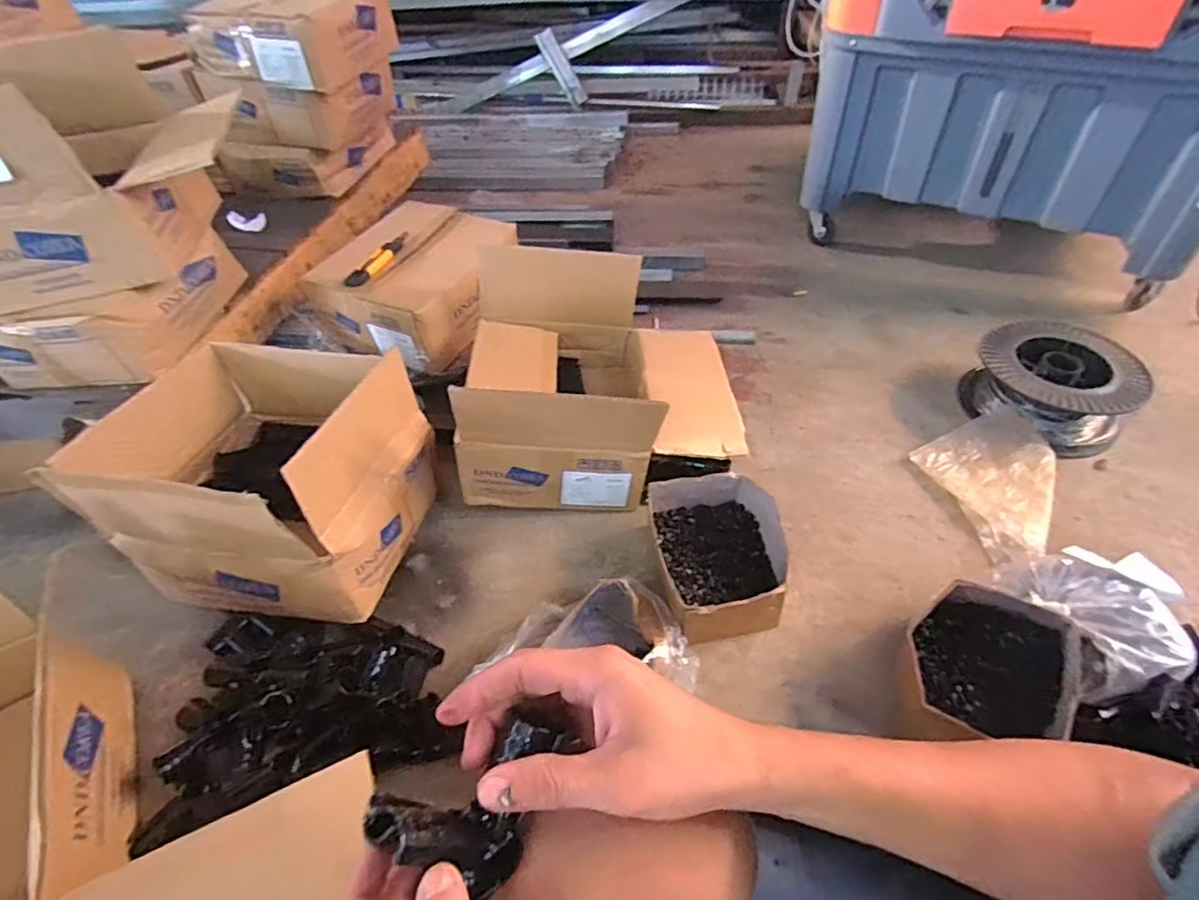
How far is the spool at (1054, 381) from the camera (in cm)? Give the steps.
Edges: (980, 339), (1139, 409)
Real size ≈ 28.9 cm
Size in pixels = √((1139 − 980)² + (409 − 339)²) = 174 px
Focal length ≈ 590 px
Depth = focal length × real size ÷ size in pixels = 590 × 28.9 ÷ 174 = 98.0 cm
